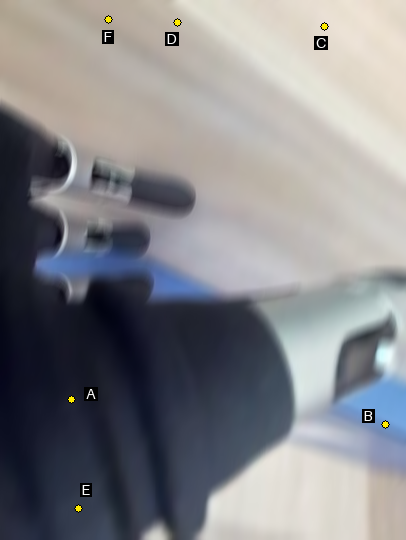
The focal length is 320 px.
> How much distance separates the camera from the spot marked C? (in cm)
10.4 cm
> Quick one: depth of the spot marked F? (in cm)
8.4 cm
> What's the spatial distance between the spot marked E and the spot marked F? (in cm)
10.3 cm
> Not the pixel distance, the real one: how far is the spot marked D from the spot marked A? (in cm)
8.8 cm
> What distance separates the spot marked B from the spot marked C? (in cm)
22.7 cm
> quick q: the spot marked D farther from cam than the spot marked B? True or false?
False
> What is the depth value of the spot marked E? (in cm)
4.0 cm
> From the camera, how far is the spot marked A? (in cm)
4.1 cm
